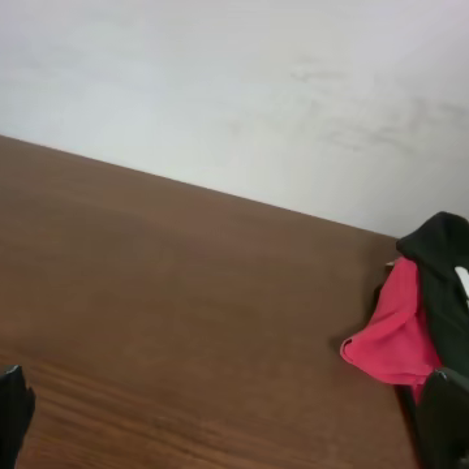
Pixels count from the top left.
Input: Is the red garment located at 392,335 less than 800 millimeters from where the fingers end?
Output: Yes.
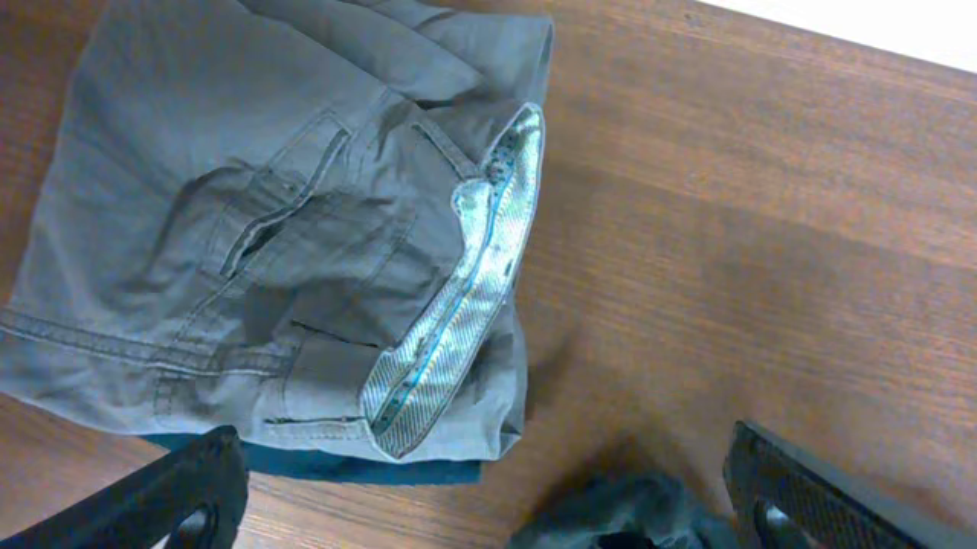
Input: Is the folded grey garment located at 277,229 less than 90 millimeters from where the fingers end?
Output: No.
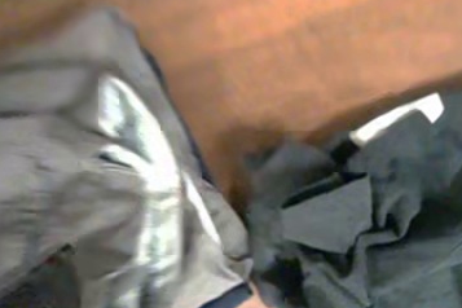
Input: Is the white label located at 396,118 less than 200 millimeters from where the fingers end?
Output: No.
